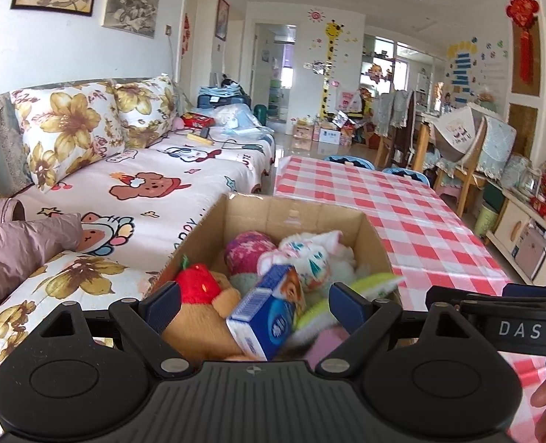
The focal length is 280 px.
- the red strawberry hat at (x=198, y=285) camera range: 21 cm
- depth to the surface at (x=271, y=71): 421 cm
- proximity winner the white-pink plush at (x=309, y=255) vs the sofa at (x=154, y=185): The white-pink plush
- sensor-to-pink ball at (x=248, y=252) distance: 31 cm
